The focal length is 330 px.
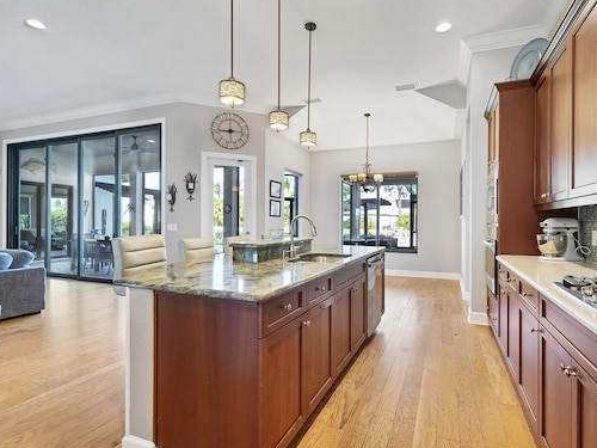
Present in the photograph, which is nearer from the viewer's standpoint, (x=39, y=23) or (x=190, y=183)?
(x=39, y=23)

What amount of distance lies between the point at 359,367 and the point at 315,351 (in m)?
0.97

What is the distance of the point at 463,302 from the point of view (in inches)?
181

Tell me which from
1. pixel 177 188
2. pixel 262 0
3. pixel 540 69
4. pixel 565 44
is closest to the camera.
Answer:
pixel 565 44

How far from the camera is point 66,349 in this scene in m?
3.18

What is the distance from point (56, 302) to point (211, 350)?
4626mm

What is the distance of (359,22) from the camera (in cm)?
346

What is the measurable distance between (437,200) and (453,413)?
17.7ft

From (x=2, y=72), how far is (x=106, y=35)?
2.24 meters

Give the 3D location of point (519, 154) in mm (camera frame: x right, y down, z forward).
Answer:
(1863, -581, 2630)

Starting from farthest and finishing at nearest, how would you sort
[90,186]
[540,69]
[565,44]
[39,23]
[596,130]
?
[90,186], [39,23], [540,69], [565,44], [596,130]

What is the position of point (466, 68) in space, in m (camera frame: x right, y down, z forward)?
(2.21, -2.03, 4.18)

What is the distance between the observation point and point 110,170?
6516mm

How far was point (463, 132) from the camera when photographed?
17.5 ft

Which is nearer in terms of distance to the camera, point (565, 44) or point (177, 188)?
point (565, 44)

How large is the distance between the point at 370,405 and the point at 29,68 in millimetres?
6008

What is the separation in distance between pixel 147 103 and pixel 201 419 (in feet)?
18.4

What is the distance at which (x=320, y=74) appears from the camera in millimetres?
4716

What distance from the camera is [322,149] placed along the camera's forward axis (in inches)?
306

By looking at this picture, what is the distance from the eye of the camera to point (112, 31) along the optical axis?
392cm

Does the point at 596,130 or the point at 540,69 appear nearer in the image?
the point at 596,130

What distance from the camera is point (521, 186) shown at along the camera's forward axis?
8.69 feet

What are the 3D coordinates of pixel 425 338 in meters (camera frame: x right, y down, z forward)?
(1.30, 1.16, 3.24)
